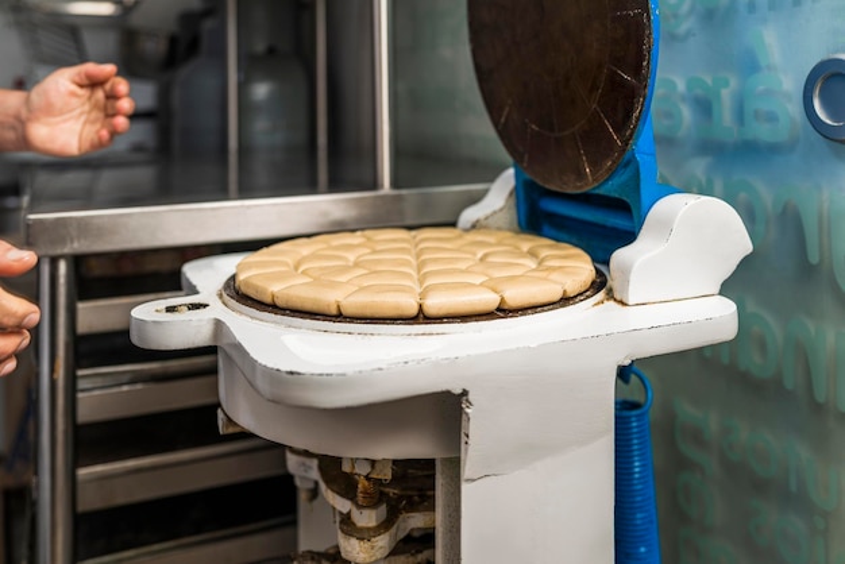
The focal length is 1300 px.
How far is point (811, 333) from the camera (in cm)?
146.4
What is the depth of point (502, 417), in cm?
126.0
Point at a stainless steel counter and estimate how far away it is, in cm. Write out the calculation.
Location: (200, 217)
Edge pixels: (26, 217), (479, 197)
Apparent size = sqrt((479 - 26)^2 + (217 - 197)^2) = 453 px
Real size: about 60.0 cm
Depth = focal length * real size / apparent size = 1300 * 60.0 / 453 = 172.2 cm
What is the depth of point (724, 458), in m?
1.599
